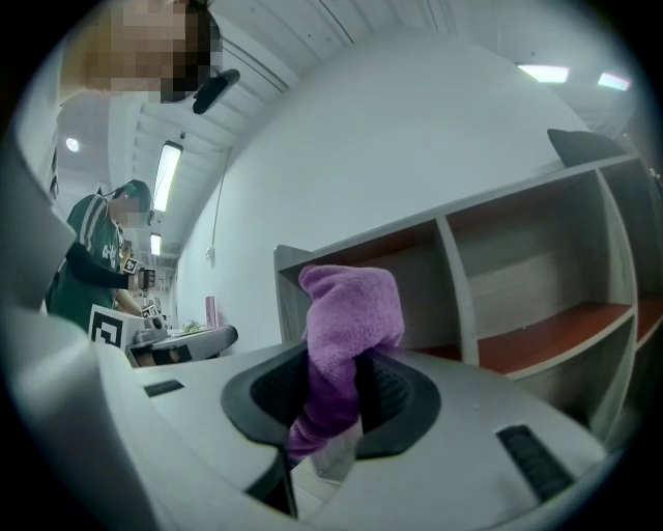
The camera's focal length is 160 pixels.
Operator: Estimate depth: the spot at pixel column 385, row 136.
Robot: Close to 0.357 m.
Operator: Please compute the straight-line distance between the spot at pixel column 363, row 214 and the spot at pixel column 432, row 247.
Robot: About 0.181 m apart.
Operator: ok so the spot at pixel column 270, row 226 and the spot at pixel column 207, row 185, which one is further away from the camera in this shot
Robot: The spot at pixel column 207, row 185 is farther.
Operator: what is distance of the spot at pixel column 432, row 247 to the camera
Robot: 0.280 m.
Operator: Which is the more faraway one, the spot at pixel column 261, row 340 or the spot at pixel column 217, row 206?
Robot: The more distant is the spot at pixel column 217, row 206.
Operator: Could you estimate how far the spot at pixel column 363, row 214 is from the camera?
Robot: 0.377 m, roughly.
